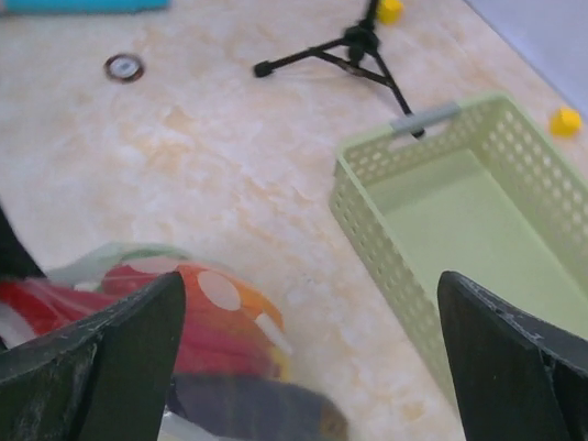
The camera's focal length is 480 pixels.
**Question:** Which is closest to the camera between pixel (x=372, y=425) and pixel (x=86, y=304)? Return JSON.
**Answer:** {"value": "pixel (x=86, y=304)"}

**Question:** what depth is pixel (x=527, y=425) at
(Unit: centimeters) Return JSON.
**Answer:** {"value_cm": 8.5}

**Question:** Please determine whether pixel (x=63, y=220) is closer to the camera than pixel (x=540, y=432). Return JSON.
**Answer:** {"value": false}

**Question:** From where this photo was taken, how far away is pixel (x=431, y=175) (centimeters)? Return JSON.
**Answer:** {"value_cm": 50.2}

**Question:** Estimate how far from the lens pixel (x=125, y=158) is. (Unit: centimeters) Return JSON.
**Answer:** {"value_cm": 45.9}

